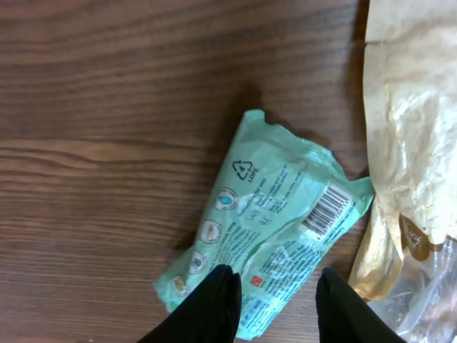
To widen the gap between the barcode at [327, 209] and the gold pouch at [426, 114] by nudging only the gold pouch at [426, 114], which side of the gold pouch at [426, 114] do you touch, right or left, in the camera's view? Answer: Left.
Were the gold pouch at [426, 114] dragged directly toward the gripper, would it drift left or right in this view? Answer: Left.
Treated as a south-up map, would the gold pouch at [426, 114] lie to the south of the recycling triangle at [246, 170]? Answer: Yes.
